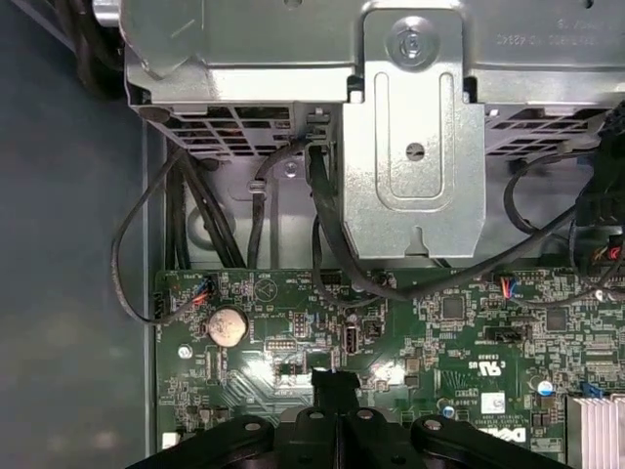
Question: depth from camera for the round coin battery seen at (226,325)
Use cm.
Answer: 20.5

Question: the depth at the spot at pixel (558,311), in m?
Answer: 0.215

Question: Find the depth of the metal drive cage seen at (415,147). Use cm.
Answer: 13.1

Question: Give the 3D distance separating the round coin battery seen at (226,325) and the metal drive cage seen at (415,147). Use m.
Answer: 0.134

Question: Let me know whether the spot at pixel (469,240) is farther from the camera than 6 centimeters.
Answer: Yes

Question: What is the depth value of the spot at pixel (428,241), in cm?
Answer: 13.1

